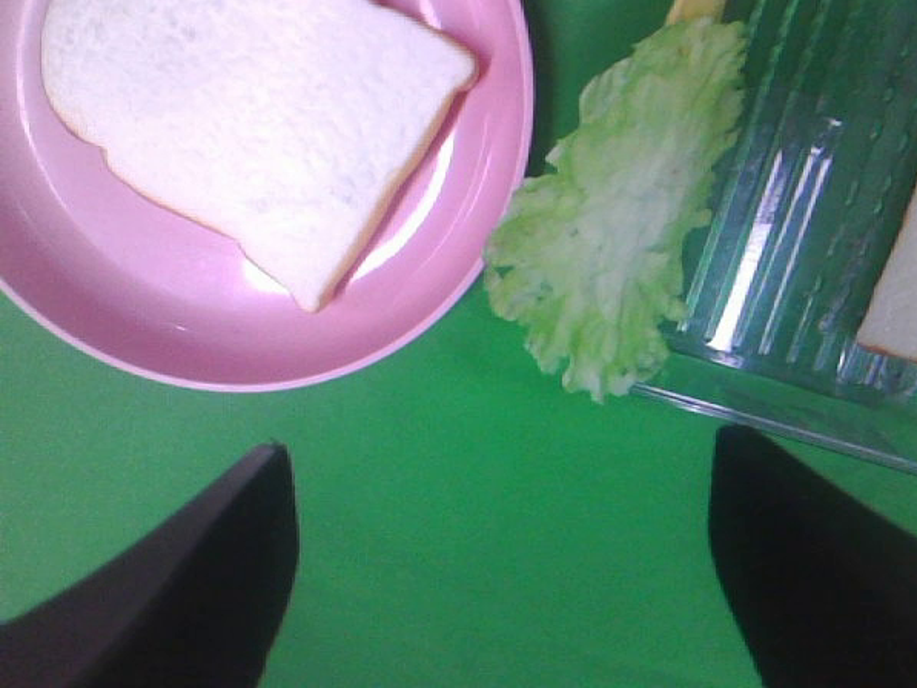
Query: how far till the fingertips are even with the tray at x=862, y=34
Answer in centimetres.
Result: 19 centimetres
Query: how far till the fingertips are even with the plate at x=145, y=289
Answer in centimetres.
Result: 17 centimetres
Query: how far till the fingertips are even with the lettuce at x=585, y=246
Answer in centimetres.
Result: 11 centimetres
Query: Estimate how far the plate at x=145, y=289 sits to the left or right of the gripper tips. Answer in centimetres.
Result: 13 centimetres to the left
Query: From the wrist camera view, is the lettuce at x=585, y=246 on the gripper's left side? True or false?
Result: False
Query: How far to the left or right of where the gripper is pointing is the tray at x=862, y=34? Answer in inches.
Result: 5 inches to the right
